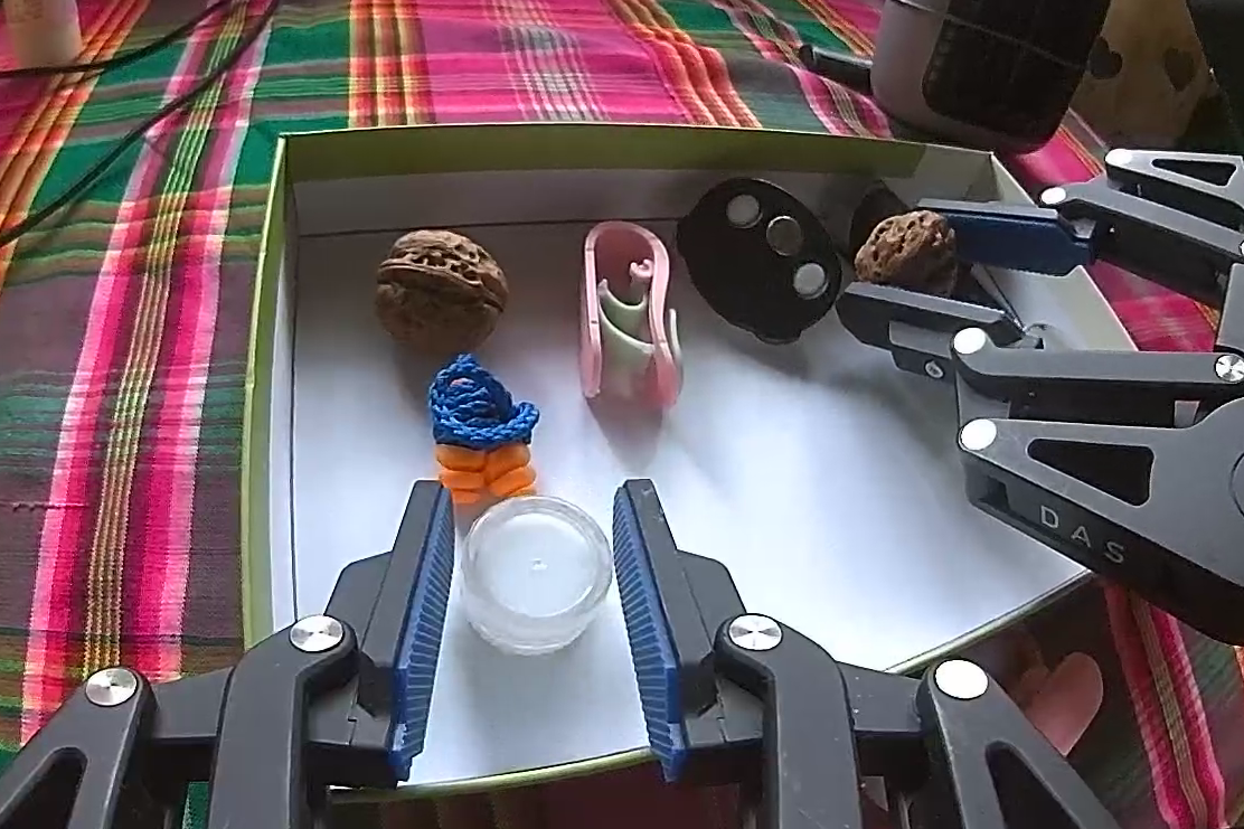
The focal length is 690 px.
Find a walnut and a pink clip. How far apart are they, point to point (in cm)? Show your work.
Walnut: at (441, 290), depth ≈ 15.2 cm
Pink clip: at (628, 320), depth ≈ 16.2 cm
Gap across the image ≈ 4.3 cm
Depth gap = 16.2 - 15.2 = 1.0 cm
Straight-line distance = √(gap across the image² + depth gap²) = √(4.3² + 1.0²) = 4.4 cm
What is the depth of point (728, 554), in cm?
14.2
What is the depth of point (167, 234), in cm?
18.4
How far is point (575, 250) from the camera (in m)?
0.194
